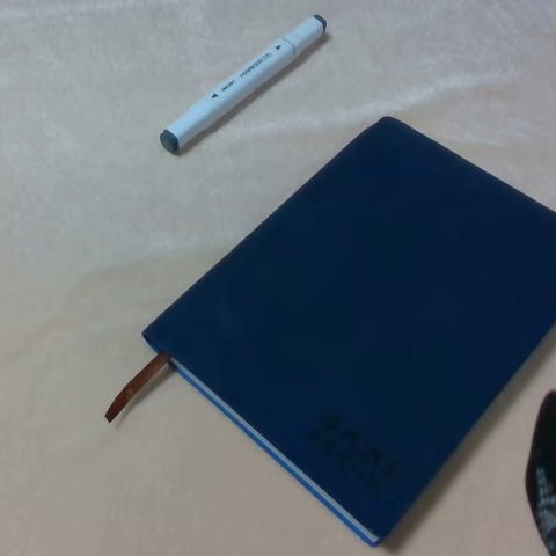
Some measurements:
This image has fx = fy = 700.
Prompt: From the camera's view, a person staring at the navy notebook seen at x=372, y=331 hears 'look at the white pen seen at x=241, y=81'. Which way do they turn, left or right?
Response: left

Prompt: If the picture were mirrored horizontally, on which side of the white pen seen at x=241, y=81 would the navy notebook seen at x=372, y=331 show up, right or left?
Response: left

